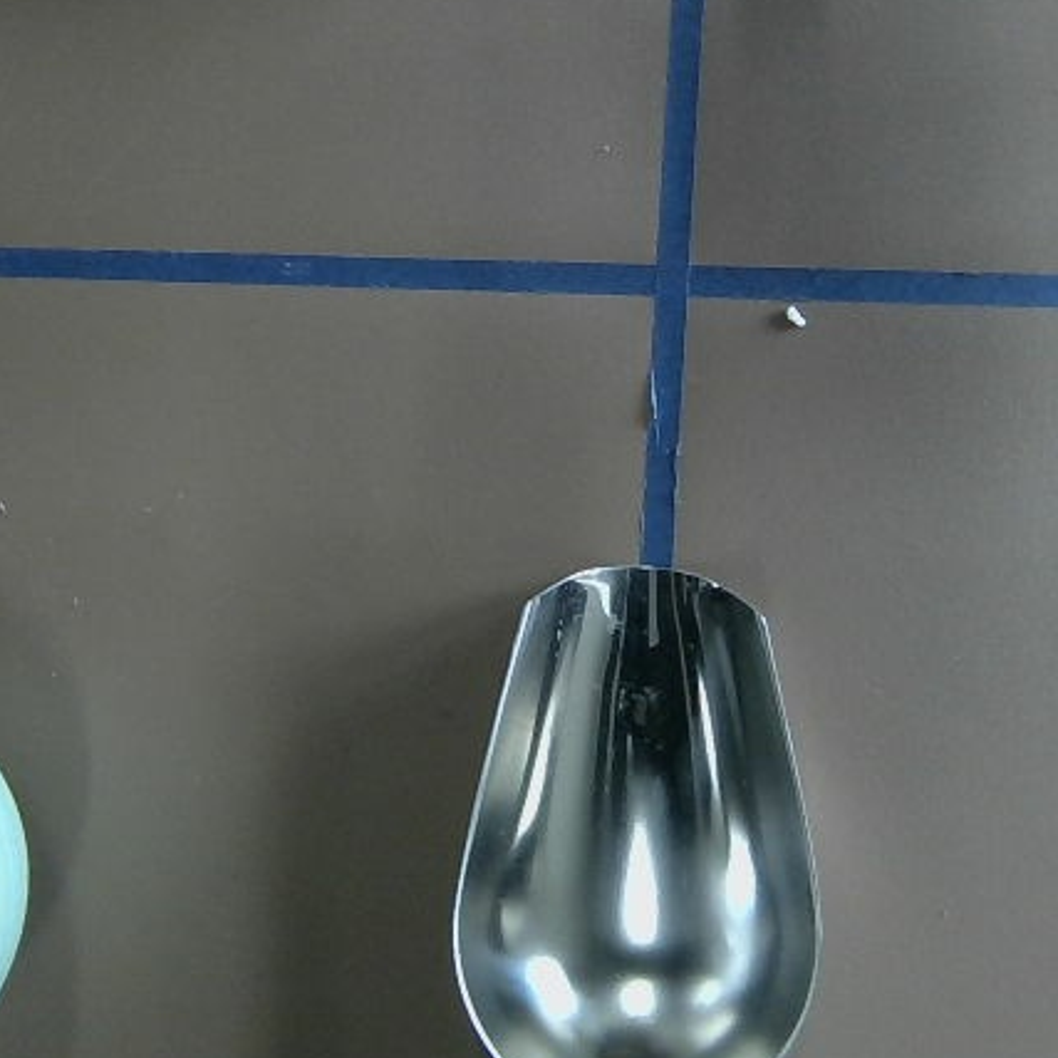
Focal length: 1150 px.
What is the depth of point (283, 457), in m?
0.366
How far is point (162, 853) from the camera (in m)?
0.362
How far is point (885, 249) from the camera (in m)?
0.350
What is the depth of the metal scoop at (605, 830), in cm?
31.7
